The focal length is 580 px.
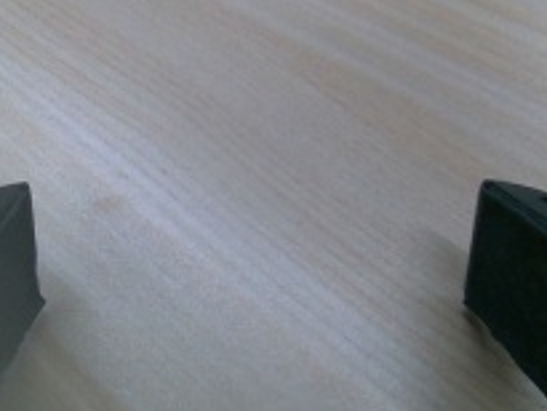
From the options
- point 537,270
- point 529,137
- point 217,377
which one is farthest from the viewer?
point 529,137

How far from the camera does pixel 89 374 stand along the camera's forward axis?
0.325 ft

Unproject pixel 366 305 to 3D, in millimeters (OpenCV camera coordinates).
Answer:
(16, 18, 109)

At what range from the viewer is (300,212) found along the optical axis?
116mm

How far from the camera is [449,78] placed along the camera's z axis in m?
0.13

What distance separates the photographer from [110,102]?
124 millimetres

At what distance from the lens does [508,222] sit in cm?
8.4

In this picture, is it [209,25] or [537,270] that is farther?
[209,25]

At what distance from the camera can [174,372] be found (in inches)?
3.97

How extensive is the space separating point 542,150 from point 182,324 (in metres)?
0.08

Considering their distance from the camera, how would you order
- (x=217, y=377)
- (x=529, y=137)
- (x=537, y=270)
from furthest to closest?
(x=529, y=137) → (x=217, y=377) → (x=537, y=270)

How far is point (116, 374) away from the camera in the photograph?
3.92 inches

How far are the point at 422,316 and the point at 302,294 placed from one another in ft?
0.07

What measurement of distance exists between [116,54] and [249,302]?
6.5 cm

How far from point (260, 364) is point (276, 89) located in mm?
59

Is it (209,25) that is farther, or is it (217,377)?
(209,25)

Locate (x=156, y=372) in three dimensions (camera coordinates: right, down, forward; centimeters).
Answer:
(-2.1, 2.9, 10.1)

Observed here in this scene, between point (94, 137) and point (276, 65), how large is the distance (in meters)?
0.04

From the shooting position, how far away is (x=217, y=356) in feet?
0.34

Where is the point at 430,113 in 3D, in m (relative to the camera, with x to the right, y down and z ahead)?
(0.033, -0.020, 0.129)

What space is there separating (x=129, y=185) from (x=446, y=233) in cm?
6.3

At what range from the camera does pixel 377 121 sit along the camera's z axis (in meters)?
0.13

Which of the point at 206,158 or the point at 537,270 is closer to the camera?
the point at 537,270
